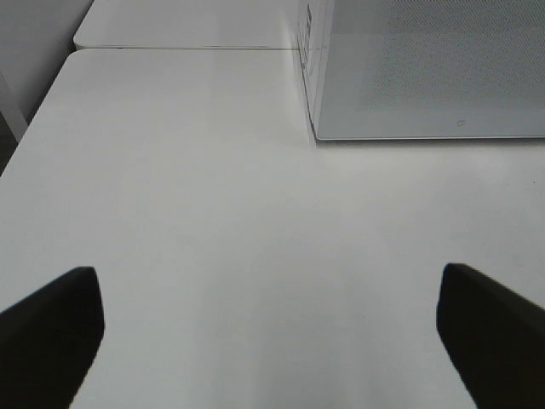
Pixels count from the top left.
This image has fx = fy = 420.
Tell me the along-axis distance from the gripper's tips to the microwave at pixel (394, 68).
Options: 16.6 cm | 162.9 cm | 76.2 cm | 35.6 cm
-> 35.6 cm
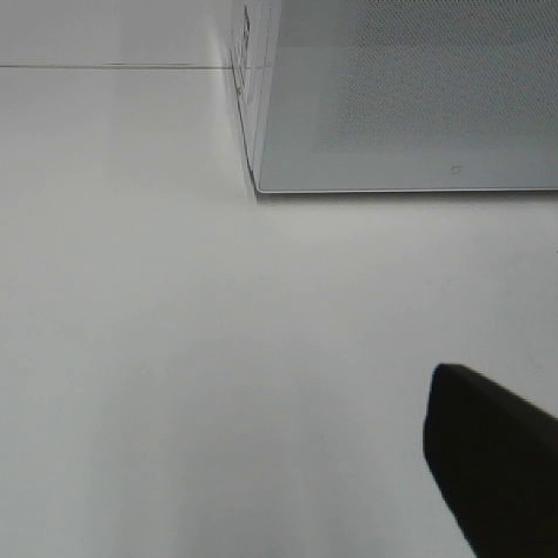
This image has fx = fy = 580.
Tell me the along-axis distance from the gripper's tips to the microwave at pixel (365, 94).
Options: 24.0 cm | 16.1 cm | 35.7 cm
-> 35.7 cm
